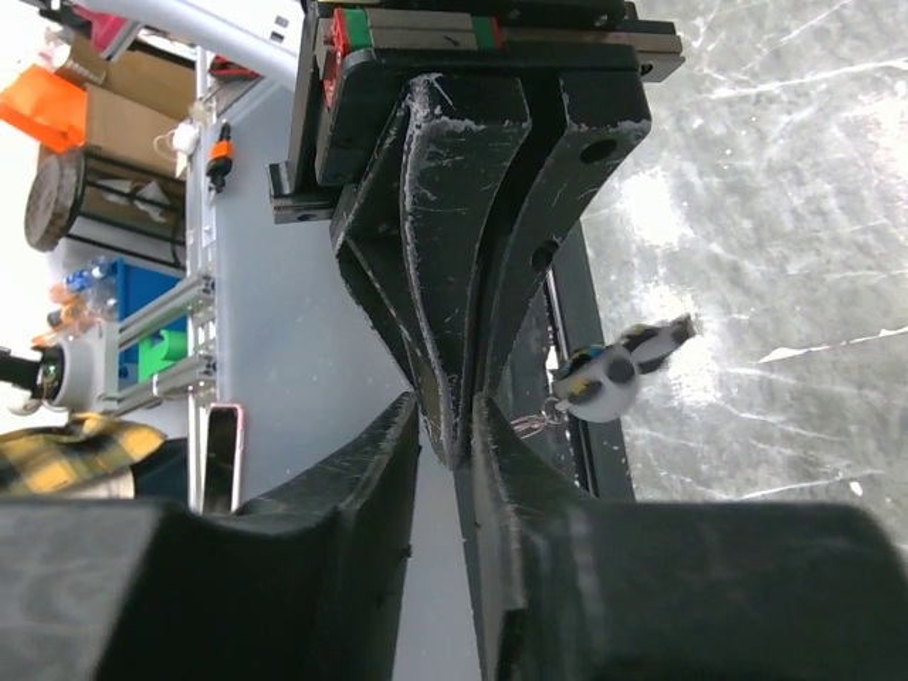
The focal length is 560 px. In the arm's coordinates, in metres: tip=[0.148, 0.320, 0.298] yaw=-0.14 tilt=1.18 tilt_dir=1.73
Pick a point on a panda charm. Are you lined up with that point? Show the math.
Panda charm: at (598, 383)
Going straight down, the gripper lands at: (463, 408)
Gap right in the picture: about 0.025 m
Gap up in the picture: about 0.009 m
Picture right, in the arm's axes = (cos(yaw), sin(yaw)) = (cos(-0.14), sin(-0.14)) = (0.990, -0.140)
Picture up, in the arm's axes = (-sin(yaw), cos(yaw)) = (0.140, 0.990)
Move = gap right * picture right + gap up * picture up = 0.025 * (0.990, -0.140) + 0.009 * (0.140, 0.990) = (0.026, 0.005) m
Goal = tip + move = (0.148, 0.320) + (0.026, 0.005) = (0.174, 0.325) m
Distance to move = sqrt(0.026^2 + 0.005^2) = 0.026 m
Lined up (within 0.02 m)? 0.026 >= 0.02, so no
